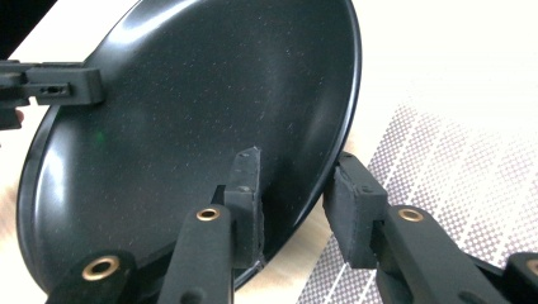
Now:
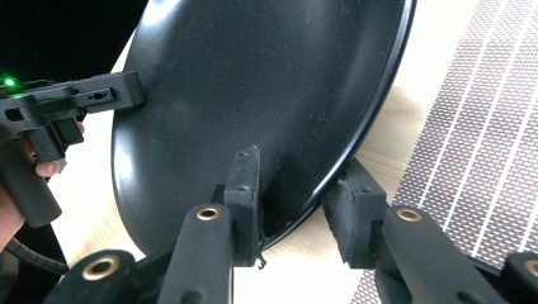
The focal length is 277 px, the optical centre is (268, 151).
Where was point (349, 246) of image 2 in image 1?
on the gripper
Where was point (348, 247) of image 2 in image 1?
on the gripper
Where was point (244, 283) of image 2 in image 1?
out of view
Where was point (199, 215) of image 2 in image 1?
on the gripper
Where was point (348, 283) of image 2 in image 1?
out of view
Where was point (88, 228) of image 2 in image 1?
out of view
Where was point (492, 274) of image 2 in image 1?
on the gripper
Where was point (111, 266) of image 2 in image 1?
on the gripper
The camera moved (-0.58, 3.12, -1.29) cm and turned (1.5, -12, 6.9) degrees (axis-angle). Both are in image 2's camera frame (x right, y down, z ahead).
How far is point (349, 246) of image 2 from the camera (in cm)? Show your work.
Match in image 1: it moves with the camera, so can't triangulate
Depth by eye ≈ 7.5 cm
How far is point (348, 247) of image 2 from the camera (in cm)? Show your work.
Match in image 1: it moves with the camera, so can't triangulate
Depth by eye ≈ 7.6 cm
